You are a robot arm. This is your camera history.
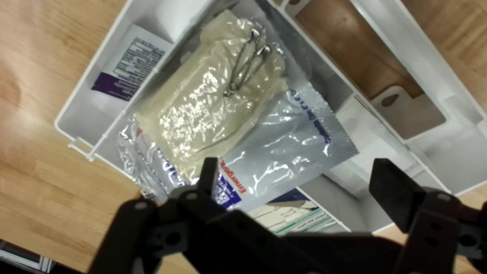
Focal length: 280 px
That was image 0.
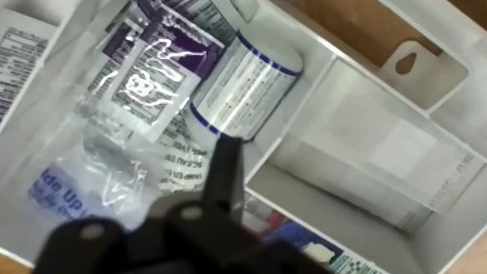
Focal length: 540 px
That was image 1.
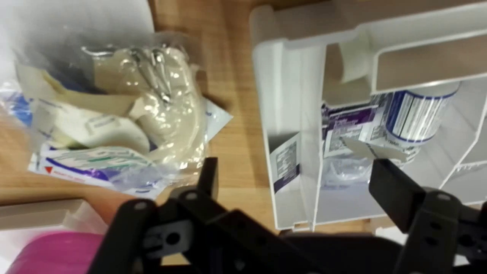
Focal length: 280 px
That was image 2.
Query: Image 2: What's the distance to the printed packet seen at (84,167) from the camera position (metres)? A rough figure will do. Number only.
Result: 0.20
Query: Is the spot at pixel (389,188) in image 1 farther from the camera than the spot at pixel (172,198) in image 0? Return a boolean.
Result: True
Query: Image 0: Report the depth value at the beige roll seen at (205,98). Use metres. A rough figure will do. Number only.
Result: 0.17
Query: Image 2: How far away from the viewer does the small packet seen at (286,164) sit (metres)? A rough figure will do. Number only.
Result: 0.24
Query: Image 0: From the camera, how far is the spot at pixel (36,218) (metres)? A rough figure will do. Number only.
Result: 0.33
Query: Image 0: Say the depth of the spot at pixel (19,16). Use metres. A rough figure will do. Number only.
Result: 0.20
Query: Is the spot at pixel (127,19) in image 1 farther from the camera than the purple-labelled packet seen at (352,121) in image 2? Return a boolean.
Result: True
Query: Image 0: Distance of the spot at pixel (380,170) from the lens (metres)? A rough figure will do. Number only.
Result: 0.15
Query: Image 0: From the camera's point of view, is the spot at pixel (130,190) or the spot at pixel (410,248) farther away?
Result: spot at pixel (130,190)
